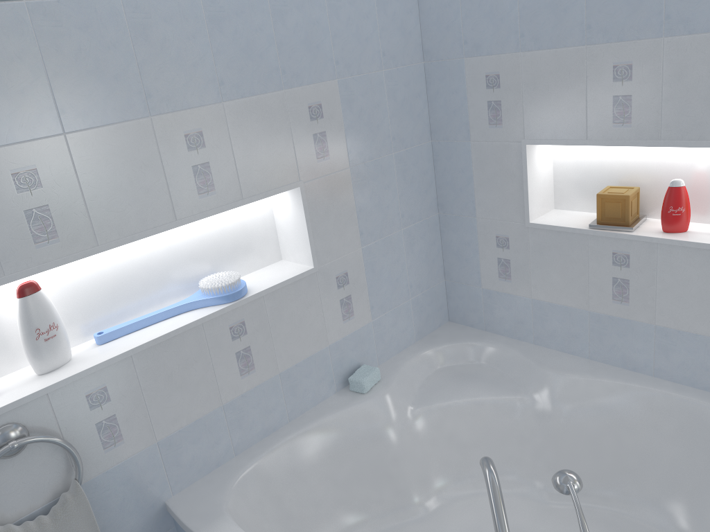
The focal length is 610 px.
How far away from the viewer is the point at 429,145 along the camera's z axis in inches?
107

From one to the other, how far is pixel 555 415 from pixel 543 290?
1.67 feet

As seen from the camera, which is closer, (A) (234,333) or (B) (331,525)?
(A) (234,333)

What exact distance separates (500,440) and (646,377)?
61 centimetres

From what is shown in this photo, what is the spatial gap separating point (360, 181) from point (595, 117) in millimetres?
890

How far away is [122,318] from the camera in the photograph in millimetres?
2050

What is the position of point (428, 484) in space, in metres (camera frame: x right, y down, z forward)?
(0.30, 0.88, 2.47)

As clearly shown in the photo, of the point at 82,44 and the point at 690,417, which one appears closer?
the point at 82,44

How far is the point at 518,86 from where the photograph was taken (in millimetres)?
2326

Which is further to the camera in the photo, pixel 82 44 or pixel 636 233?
pixel 636 233

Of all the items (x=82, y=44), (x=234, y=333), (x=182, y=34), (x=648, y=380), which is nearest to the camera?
(x=82, y=44)

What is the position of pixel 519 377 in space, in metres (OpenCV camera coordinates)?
(0.69, 0.47, 2.58)

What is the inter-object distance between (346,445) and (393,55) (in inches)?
61.3

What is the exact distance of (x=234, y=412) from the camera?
2.19 m

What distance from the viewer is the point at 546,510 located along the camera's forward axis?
7.69 feet

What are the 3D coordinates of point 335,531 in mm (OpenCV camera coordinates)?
(-72, 1001, 2315)

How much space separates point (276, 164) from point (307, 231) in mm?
283

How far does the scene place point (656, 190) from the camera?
2.28m

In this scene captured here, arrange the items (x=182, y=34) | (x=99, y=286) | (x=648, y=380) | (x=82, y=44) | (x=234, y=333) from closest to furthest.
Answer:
(x=82, y=44) → (x=182, y=34) → (x=99, y=286) → (x=234, y=333) → (x=648, y=380)

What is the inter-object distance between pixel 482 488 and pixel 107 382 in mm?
1515

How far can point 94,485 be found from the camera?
187cm

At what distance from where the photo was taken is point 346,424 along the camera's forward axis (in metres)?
2.40

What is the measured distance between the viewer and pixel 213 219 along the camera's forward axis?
7.32ft
